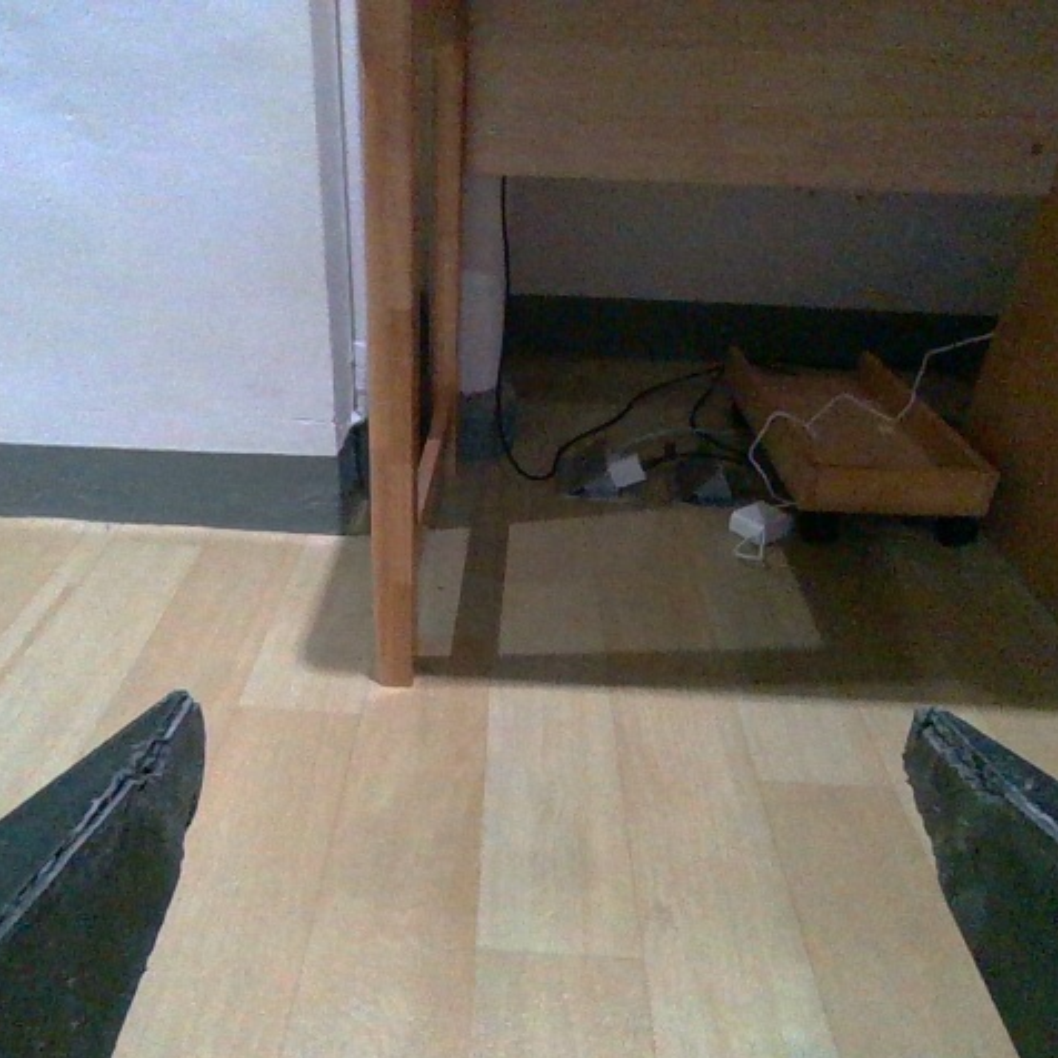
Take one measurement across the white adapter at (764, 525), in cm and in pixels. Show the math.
Physical size ~ 7.3 cm
Opposite edges: (733, 514), (787, 533)
Size in the image = sqrt((787 - 733)**2 + (533 - 514)**2) = 57 px
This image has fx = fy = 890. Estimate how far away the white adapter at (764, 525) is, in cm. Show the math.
Distance = focal length * physical size / size in the image = 890 * 7.3 / 57 = 114.0 cm
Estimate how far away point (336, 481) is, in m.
1.186
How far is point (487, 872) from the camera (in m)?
0.694
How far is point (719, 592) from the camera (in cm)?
103.8
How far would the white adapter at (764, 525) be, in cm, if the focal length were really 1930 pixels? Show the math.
Distance = focal length * physical size / size in the image = 1930 * 7.3 / 57 = 247.2 cm
